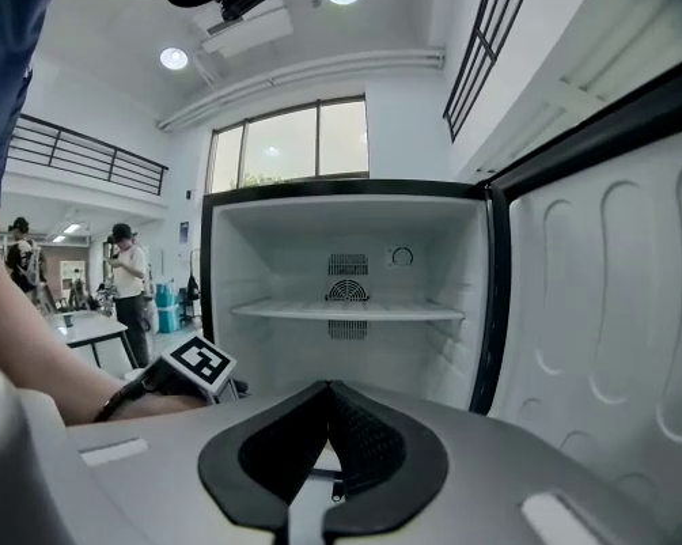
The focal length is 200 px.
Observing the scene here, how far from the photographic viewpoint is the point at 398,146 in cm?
258.9

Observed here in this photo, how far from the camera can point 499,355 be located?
0.187m

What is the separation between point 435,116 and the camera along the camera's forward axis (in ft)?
7.986

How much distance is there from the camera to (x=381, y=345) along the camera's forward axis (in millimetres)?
444

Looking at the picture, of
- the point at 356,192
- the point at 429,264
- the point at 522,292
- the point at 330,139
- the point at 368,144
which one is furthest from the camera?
the point at 330,139

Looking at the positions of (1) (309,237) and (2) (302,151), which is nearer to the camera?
(1) (309,237)

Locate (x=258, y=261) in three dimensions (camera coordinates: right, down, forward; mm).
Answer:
(-162, -23, 391)

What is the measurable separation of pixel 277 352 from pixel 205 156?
439.3 centimetres

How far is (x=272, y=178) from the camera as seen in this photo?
3248 millimetres

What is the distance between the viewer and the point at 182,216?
315.6 cm

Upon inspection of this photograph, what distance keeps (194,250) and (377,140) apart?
3.410 m

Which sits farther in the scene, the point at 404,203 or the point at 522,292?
the point at 404,203

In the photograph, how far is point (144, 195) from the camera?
9.146 feet

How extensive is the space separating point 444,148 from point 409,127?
1.896 feet

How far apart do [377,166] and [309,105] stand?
1.842 m

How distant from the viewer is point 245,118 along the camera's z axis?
325.9 cm

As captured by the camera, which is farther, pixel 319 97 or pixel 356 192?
pixel 319 97

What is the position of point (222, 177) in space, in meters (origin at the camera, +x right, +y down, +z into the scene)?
(-2.208, -1.821, 3.380)

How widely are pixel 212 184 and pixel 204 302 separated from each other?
13.949ft

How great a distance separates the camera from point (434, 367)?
14.02 inches

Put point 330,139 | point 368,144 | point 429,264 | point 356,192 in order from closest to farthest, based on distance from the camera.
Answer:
point 356,192
point 429,264
point 368,144
point 330,139

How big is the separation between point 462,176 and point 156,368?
286.7 cm

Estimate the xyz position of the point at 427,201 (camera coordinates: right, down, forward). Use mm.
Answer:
(108, -89, 245)
